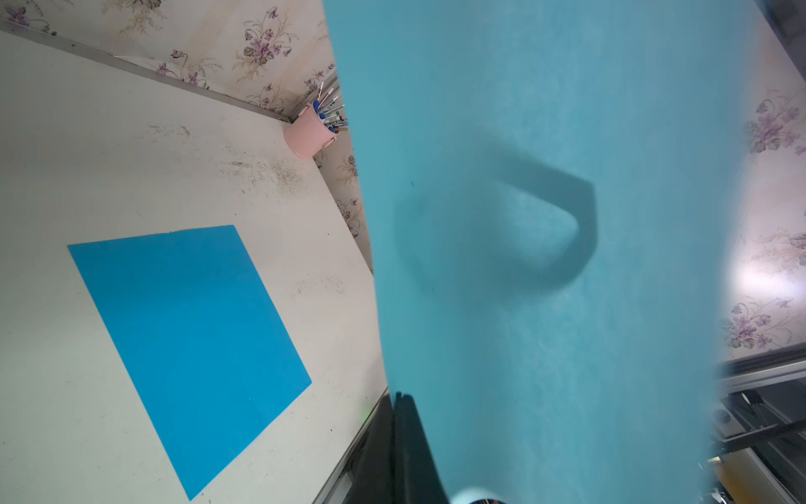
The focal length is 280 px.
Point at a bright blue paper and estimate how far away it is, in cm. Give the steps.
Location: (177, 291)
Edges: (151, 235), (251, 442)
Apparent span = √((251 - 151)² + (442 - 235)²) = 230 px
True span ≈ 29.8 cm
Depth = focal length · true span / apparent span = 280 · 29.8 / 230 = 36.3 cm
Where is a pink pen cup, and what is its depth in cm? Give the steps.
Location: (309, 135)
Edges: (290, 148), (321, 122)
Apparent span = √((321 - 290)² + (148 - 122)²) = 40 px
True span ≈ 11.2 cm
Depth = focal length · true span / apparent span = 280 · 11.2 / 40 = 78.4 cm
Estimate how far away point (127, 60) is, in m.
0.50
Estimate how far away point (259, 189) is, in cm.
60.1
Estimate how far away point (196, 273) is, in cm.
41.9
